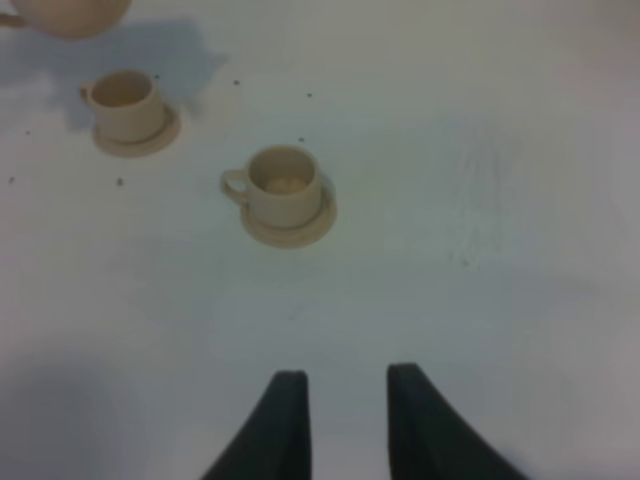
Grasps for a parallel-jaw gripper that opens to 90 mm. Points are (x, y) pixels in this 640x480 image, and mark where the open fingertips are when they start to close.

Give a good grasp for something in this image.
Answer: [[81, 134], [176, 97]]

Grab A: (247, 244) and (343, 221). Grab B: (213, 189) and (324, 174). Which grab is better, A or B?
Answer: B

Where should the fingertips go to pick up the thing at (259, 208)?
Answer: [[230, 213], [331, 173]]

